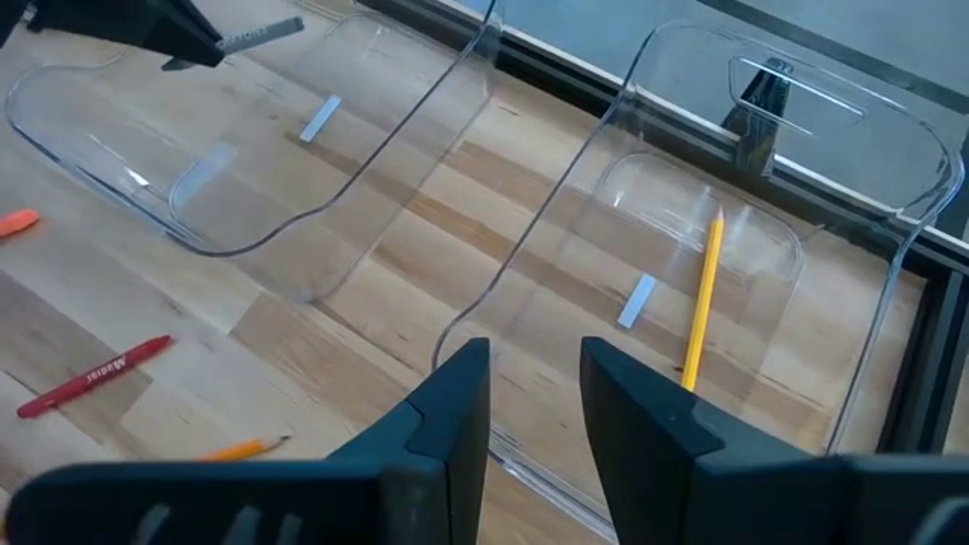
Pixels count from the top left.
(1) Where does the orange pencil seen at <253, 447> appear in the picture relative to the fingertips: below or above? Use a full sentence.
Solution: The orange pencil seen at <253, 447> appears below the fingertips in the picture.
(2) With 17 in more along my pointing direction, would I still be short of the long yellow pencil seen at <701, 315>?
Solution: no
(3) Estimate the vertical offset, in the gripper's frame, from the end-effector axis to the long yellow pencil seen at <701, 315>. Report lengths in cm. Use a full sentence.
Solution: The up/down move of the end effector in its own frame that lines it up with the long yellow pencil seen at <701, 315> is 8.2 cm down.
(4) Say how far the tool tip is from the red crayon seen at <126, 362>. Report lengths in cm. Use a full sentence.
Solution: Right now, the red crayon seen at <126, 362> is 30.8 cm from the gripper tips.
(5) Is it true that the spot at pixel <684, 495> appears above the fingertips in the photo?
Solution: No.
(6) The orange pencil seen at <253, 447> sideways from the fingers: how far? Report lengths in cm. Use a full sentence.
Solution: The lateral move that lines the hand up with the orange pencil seen at <253, 447> is 15.3 cm to the left.
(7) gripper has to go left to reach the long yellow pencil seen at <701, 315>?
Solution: no
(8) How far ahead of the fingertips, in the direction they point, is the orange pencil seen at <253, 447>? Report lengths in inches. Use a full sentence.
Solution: The remaining forward travel before the fingers are even with the orange pencil seen at <253, 447> is 5.4 in.
